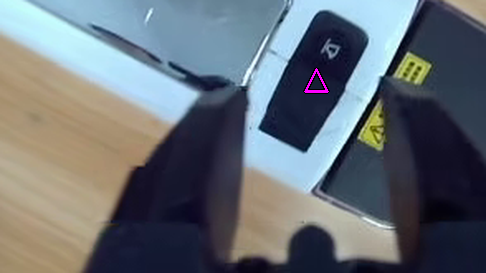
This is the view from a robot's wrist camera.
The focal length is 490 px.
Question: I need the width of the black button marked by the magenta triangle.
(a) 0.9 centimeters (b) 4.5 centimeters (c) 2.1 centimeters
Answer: c

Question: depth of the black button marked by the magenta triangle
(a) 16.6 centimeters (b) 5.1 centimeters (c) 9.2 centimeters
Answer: a

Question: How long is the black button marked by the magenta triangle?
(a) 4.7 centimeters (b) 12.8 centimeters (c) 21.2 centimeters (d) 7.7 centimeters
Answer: a

